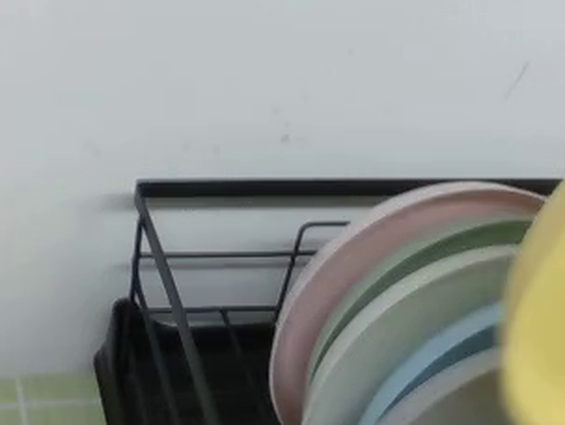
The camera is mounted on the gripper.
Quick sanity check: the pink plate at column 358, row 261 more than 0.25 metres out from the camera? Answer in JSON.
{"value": true}
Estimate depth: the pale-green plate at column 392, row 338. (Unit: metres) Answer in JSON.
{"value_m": 0.516}
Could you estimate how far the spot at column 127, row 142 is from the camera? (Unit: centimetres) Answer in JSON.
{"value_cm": 67.0}
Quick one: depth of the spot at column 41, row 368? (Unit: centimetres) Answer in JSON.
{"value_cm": 72.9}
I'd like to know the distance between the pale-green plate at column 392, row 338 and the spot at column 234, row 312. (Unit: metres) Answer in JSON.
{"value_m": 0.254}
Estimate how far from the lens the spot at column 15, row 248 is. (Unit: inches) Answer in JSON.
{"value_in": 26.9}
